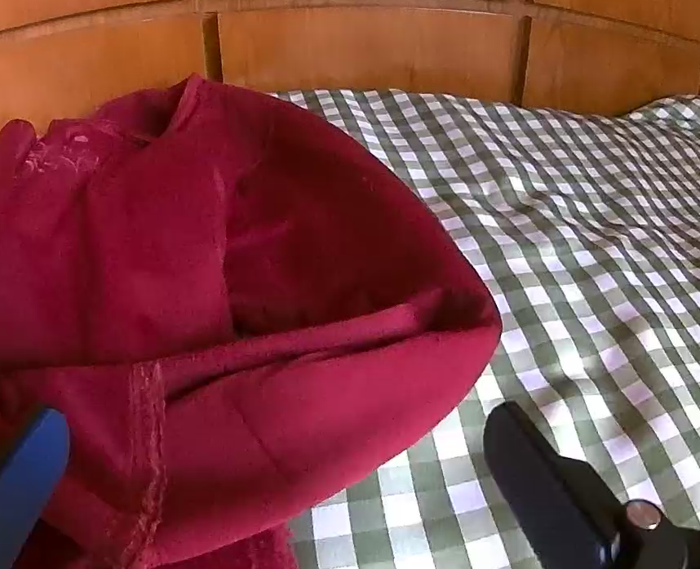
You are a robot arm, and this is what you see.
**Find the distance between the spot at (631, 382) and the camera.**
24.4 centimeters

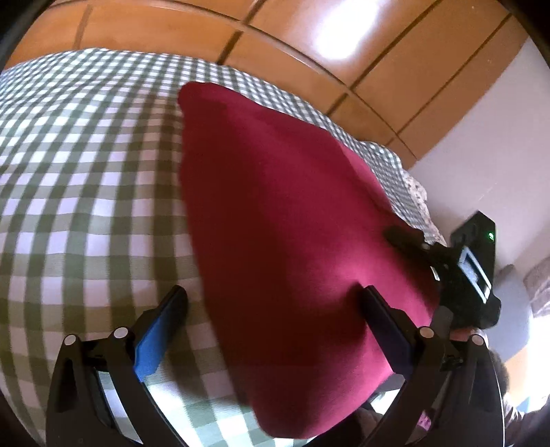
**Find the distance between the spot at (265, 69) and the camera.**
43.6 centimeters

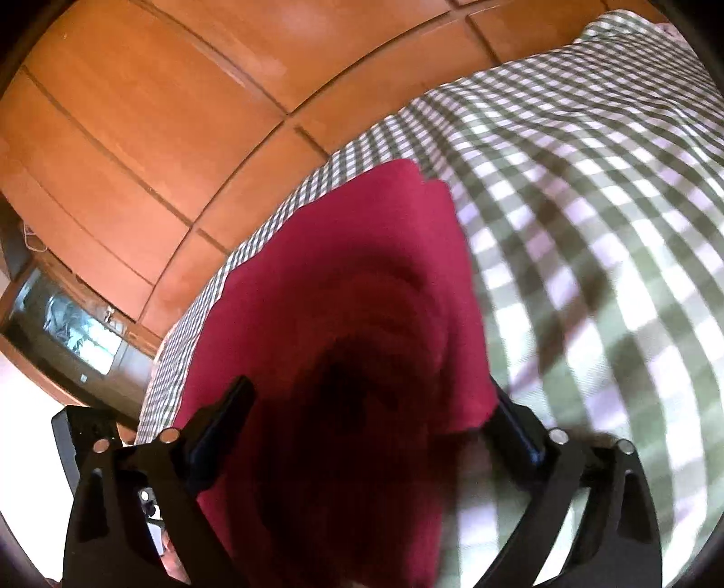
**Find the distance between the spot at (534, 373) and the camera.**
9.9 centimeters

